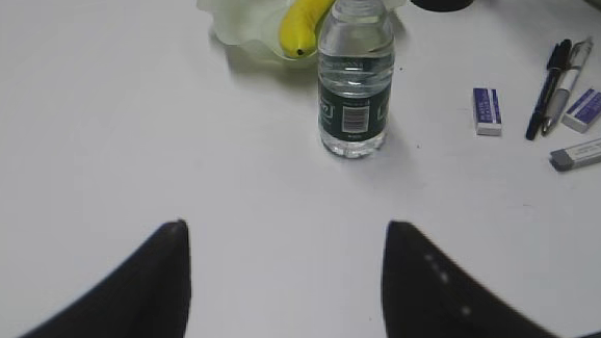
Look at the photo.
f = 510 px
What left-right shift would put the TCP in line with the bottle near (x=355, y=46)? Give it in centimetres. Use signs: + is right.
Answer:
+5.2
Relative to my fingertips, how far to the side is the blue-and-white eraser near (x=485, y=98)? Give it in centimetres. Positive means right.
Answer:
+18.7
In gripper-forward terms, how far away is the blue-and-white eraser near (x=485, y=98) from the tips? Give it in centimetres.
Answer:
34.3
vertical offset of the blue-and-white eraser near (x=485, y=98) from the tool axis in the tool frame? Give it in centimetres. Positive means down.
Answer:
+7.7
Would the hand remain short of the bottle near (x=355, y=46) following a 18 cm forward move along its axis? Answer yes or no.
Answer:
Yes
